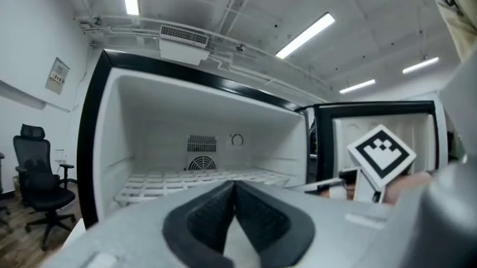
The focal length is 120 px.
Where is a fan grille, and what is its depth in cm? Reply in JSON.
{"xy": [202, 162], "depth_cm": 33.6}
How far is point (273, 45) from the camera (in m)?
2.660
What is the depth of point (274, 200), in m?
0.068
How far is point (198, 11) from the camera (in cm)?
179.6
